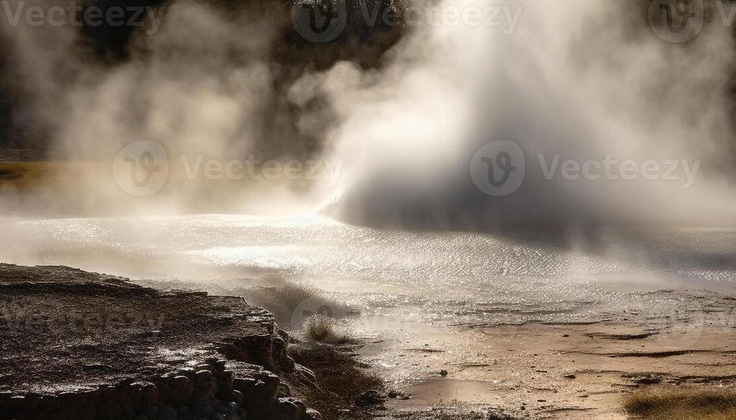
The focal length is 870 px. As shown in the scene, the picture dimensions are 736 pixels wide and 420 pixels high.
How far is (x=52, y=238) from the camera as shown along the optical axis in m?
10.5

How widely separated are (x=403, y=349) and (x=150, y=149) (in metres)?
18.1

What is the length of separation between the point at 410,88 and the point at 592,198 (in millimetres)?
4358

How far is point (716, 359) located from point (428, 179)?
7.57 m

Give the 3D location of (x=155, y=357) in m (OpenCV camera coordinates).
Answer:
(-1.15, 0.80, 4.86)

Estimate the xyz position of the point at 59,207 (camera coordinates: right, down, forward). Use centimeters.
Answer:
(-518, -5, 1519)

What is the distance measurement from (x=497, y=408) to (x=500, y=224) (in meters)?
7.39

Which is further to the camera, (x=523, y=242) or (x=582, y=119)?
(x=582, y=119)

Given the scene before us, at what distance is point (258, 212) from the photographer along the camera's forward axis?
47.1 ft

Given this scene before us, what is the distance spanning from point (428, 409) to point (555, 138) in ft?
32.3

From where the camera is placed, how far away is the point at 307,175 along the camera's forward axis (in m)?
20.0

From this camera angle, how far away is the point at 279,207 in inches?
595

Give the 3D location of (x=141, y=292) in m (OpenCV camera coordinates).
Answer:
(-1.56, 0.57, 6.20)

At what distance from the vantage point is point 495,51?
14.6m

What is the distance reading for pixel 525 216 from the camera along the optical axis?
12.6m

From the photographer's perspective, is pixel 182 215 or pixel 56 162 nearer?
pixel 182 215

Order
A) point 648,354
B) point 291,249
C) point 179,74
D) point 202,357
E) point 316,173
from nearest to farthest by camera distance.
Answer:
point 202,357
point 648,354
point 291,249
point 316,173
point 179,74

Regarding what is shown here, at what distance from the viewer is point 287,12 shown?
38.5 metres

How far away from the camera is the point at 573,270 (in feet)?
30.7

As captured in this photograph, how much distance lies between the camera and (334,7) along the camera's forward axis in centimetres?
4370

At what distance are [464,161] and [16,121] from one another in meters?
20.7

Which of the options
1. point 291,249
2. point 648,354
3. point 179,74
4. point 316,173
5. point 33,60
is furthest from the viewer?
point 33,60
